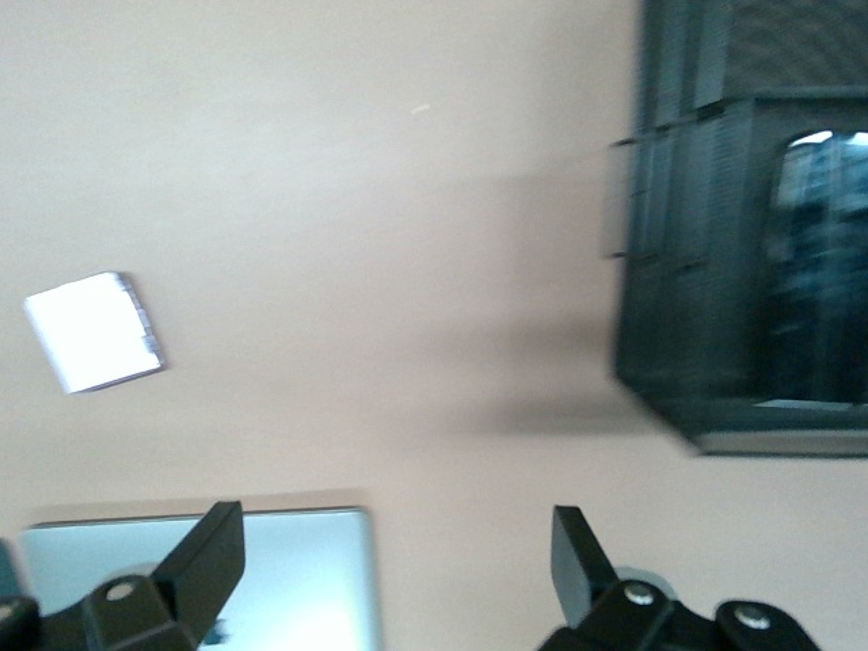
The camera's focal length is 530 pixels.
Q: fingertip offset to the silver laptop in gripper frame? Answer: It needs 0.108 meters left, 0.221 meters down and 0.294 meters forward.
